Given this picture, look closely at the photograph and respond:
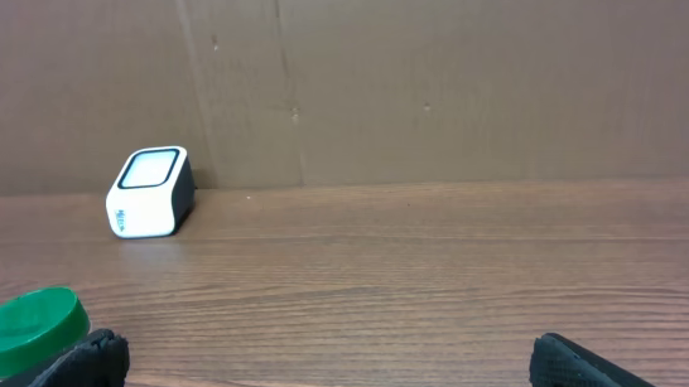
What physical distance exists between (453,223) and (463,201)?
6.5 cm

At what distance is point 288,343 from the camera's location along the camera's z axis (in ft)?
1.14

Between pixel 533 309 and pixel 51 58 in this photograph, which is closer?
pixel 533 309

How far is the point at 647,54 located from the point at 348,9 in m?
0.38

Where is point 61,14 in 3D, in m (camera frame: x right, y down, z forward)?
(-0.423, -0.267, 0.603)

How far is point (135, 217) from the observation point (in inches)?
21.05

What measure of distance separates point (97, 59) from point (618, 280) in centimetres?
74.1

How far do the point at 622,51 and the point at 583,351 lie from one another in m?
0.57

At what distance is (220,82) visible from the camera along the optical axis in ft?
2.00

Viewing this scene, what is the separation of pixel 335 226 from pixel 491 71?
0.965ft

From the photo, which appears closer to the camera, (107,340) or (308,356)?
(107,340)

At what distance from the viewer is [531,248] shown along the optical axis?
446mm

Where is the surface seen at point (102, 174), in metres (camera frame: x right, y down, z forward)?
(-0.426, -0.033, 0.711)

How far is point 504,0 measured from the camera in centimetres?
51.7

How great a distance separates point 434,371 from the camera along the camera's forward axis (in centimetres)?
30.9

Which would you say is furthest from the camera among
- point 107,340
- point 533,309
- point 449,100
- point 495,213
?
point 449,100

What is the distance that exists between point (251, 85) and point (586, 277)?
490 millimetres

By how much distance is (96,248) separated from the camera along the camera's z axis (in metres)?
0.53

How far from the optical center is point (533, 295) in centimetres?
37.5

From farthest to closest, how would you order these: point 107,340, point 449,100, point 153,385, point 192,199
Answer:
point 192,199, point 449,100, point 153,385, point 107,340

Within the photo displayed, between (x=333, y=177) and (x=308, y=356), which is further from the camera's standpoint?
(x=333, y=177)

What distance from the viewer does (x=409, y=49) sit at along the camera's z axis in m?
0.56

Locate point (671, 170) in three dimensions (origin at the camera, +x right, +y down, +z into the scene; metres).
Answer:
(0.454, -0.031, 0.571)
